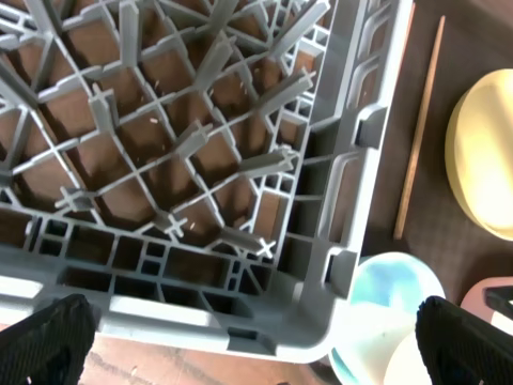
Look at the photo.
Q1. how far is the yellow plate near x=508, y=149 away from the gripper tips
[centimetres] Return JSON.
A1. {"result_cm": 43.1}

